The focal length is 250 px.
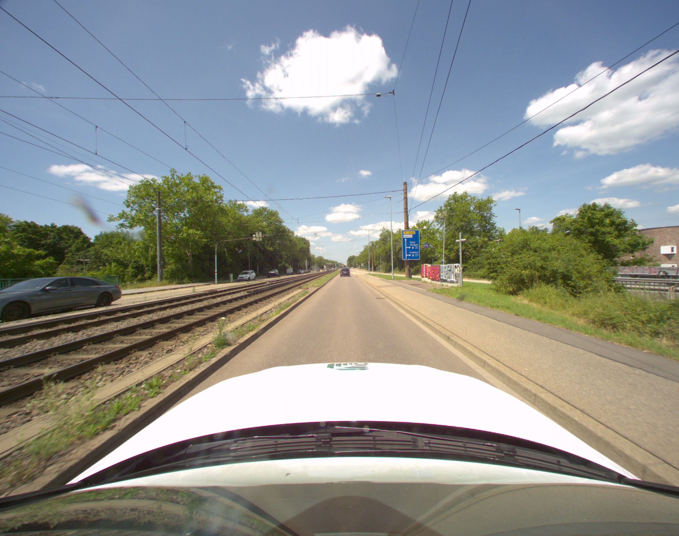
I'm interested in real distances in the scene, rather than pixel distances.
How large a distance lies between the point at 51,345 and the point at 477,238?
141ft

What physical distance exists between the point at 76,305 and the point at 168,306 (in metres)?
3.82

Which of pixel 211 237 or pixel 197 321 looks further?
pixel 211 237

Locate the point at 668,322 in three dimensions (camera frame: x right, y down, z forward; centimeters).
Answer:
(501, 86, 392)

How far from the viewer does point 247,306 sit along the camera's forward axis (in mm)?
10698

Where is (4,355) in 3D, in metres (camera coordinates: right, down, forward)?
(-6.44, 1.66, 4.81)

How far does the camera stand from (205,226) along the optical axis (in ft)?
132

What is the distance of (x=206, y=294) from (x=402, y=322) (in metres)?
14.2

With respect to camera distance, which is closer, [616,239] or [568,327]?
[568,327]

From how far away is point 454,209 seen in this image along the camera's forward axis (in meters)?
42.5

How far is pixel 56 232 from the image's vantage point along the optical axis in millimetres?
54855

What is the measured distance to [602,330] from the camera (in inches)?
178

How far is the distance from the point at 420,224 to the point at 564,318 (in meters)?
50.7

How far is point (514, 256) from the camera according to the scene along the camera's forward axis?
11.2 meters

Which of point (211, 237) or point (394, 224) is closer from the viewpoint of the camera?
point (394, 224)

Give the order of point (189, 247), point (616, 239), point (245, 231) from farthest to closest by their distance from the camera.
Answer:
point (245, 231) > point (189, 247) > point (616, 239)

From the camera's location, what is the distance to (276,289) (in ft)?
64.1

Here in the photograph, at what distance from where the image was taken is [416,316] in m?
7.47

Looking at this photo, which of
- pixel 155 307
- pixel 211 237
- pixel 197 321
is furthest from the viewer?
pixel 211 237

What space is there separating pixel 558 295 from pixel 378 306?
665 centimetres

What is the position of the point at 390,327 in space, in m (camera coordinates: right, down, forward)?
(1.13, 1.48, 6.21)

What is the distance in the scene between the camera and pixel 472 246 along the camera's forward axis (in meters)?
39.4

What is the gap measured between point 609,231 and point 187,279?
45.9 meters
